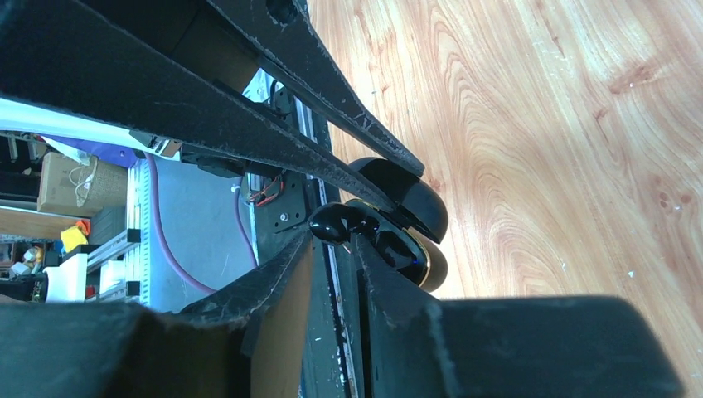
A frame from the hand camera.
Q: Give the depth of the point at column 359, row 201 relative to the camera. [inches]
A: 6.0
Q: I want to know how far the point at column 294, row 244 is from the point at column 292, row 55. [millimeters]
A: 63
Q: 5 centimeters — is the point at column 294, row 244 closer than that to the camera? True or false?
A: False.
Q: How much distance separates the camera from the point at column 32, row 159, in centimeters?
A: 310.2
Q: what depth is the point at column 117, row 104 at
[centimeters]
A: 7.4
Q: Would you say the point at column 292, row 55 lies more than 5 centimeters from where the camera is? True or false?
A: True.
